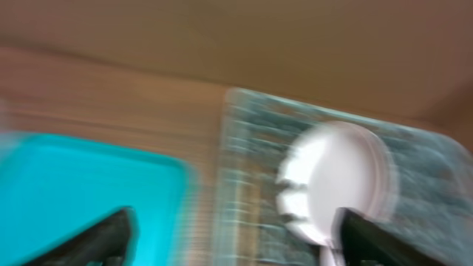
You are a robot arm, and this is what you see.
The horizontal offset in the image from the tool tip to the teal tray at 71,178 is 10.0 inches to the left.
Depth-wise, along the approach, the teal tray at 71,178 lies in front of the fingers by 9.1 inches.
